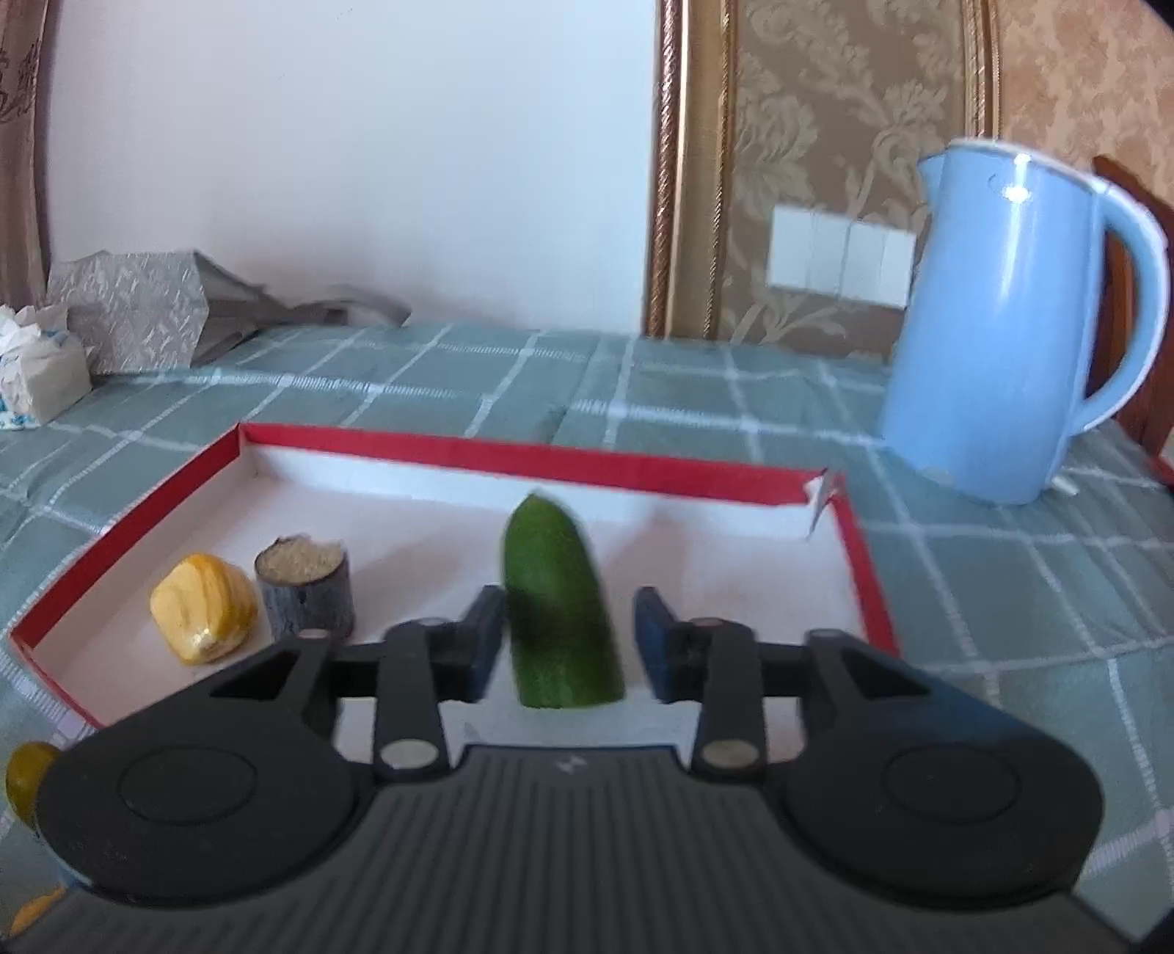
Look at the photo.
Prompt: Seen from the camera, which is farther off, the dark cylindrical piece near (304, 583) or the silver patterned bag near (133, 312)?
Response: the silver patterned bag

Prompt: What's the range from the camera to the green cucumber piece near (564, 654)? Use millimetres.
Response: 133mm

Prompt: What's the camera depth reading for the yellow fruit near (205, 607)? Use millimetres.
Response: 167mm

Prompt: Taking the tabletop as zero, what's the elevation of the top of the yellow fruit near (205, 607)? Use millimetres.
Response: 33mm

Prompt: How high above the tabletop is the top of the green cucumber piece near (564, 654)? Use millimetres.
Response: 75mm

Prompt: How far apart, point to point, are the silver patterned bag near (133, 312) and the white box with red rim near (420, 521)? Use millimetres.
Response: 463mm

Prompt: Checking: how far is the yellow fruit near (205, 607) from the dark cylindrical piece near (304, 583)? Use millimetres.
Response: 48mm

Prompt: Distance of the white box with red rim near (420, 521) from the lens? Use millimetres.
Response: 256mm

